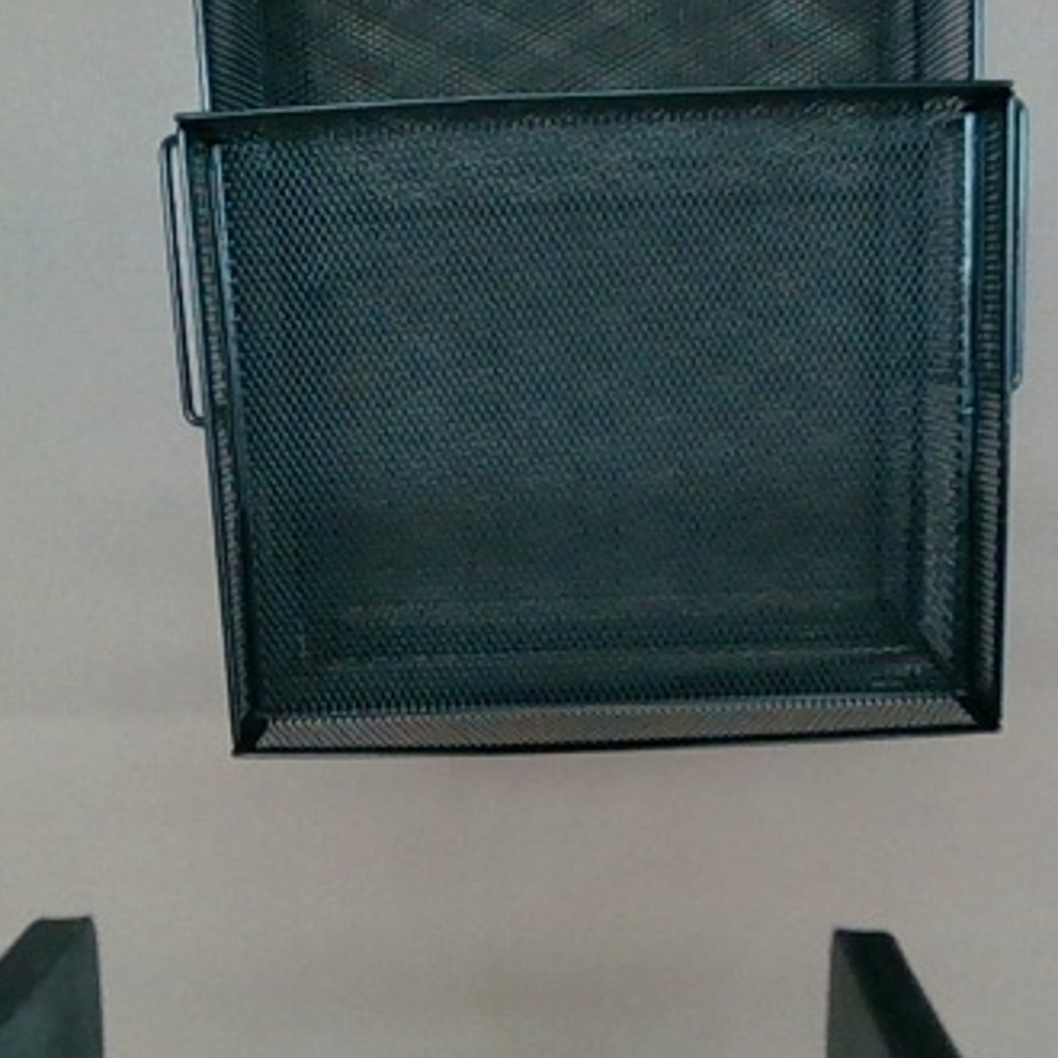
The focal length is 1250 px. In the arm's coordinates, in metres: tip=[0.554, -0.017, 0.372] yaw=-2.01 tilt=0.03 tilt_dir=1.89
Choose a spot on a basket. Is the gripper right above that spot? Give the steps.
Basket: pixel (671, 450)
Going straight down, the gripper lands at: (538, 525)
Error right in the picture ≈ 0.057 m
Error up in the picture ≈ 0.032 m
Picture right, in the arm's axes = (cos(yaw), sin(yaw)) = (cos(-2.01), sin(-2.01)) = (-0.425, -0.905)
Picture up, in the arm's axes = (-sin(yaw), cos(yaw)) = (0.905, -0.425)
Move = error right · picture right + error up · picture up = 0.057 · (-0.425, -0.905) + 0.032 · (0.905, -0.425) = (0.005, -0.065) m
Target = tip + move = (0.554, -0.017) + (0.005, -0.065) = (0.559, -0.082) m
Distance to move = √(0.005² + (-0.065)²) = 0.065 m
Lined up (within 0.02 m)? 0.065 ≥ 0.02, so no
